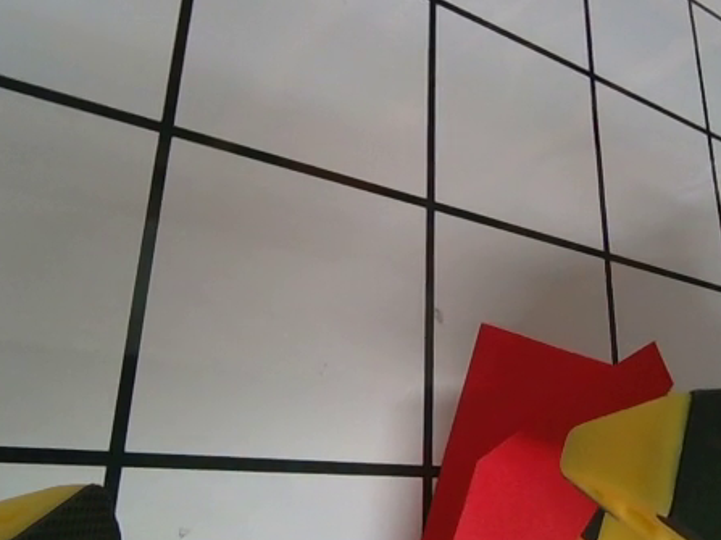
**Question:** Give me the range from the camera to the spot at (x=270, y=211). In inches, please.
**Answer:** 8.5 inches

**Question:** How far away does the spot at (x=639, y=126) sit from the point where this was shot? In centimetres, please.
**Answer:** 33.3 centimetres

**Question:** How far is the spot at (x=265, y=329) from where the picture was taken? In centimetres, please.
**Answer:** 20.3 centimetres

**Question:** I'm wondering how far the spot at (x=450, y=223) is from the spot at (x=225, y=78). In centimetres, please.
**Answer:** 9.8 centimetres

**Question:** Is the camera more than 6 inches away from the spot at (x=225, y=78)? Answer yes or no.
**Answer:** Yes

